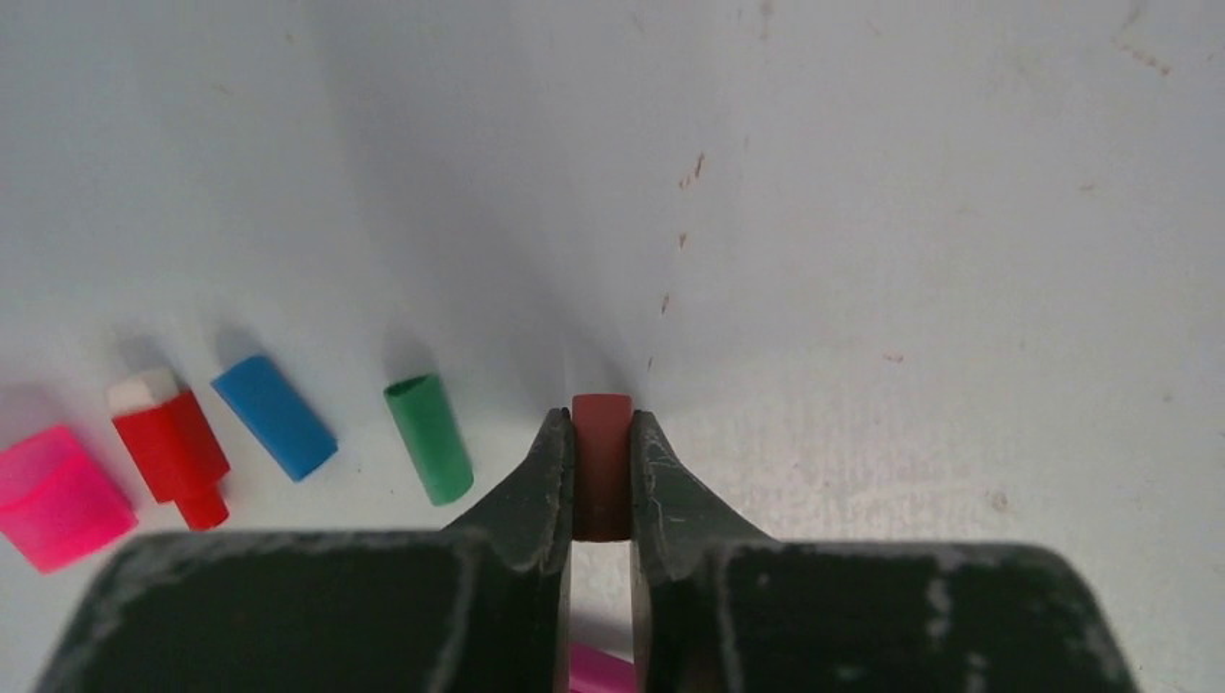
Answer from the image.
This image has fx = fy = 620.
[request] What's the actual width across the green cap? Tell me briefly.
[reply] Best guess: 1.2 cm.
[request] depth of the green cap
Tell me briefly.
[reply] Depth: 14.2 cm.
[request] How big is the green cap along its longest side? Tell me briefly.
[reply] 3.2 cm or so.
